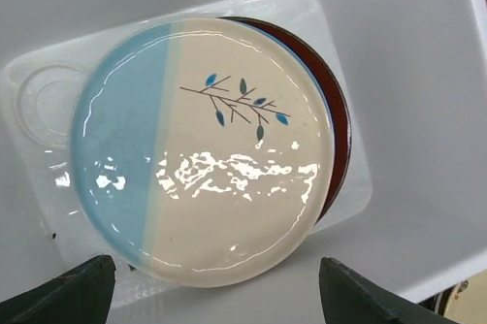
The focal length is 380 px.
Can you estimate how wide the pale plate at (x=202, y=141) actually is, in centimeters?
Maybe 20.7 centimeters.

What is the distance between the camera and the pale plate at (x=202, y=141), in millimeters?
Maybe 296 millimeters.

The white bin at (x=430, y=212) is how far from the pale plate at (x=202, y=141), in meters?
Close to 0.196 meters.

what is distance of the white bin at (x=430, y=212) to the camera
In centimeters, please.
I'd estimate 31.0 centimeters.

